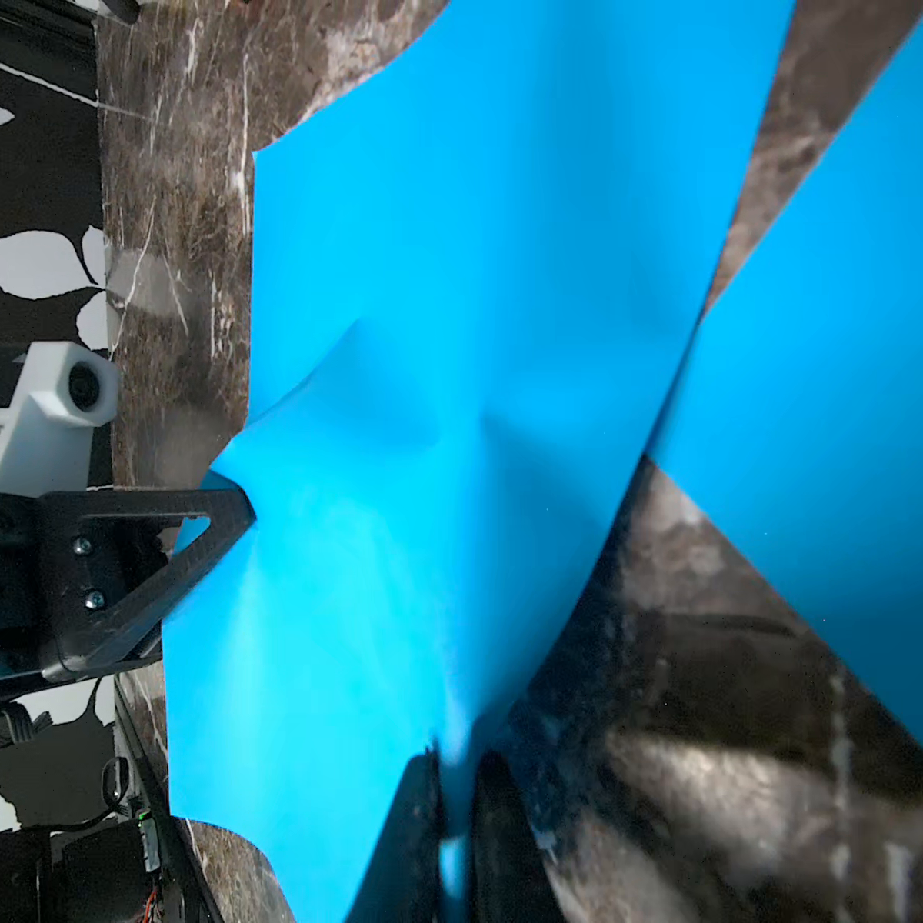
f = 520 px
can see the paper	Yes
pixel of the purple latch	Not in view
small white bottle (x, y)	Small white bottle not found
